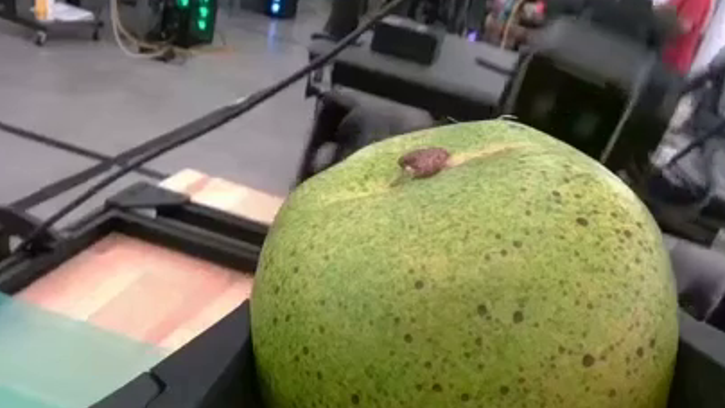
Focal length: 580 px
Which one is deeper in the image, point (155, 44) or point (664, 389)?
Point (155, 44)
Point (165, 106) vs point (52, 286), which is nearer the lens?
Point (52, 286)
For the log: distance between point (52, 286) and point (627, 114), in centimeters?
47.3 cm
